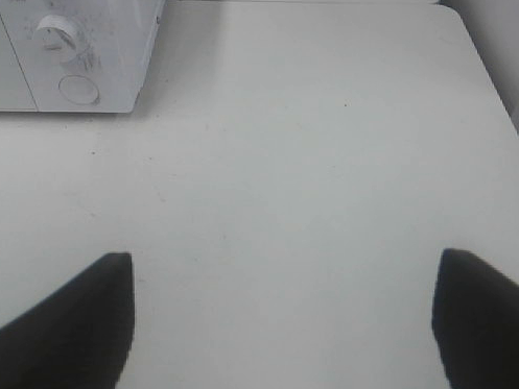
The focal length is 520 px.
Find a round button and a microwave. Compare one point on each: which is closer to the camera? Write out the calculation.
Round button: pixel (79, 90), depth ≈ 50.2 cm
Microwave: pixel (59, 1), depth ≈ 43.3 cm
Depths: 43.3 < 50.2
Answer: microwave
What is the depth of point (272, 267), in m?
0.429
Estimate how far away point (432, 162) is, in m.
0.521
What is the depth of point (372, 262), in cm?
43.6
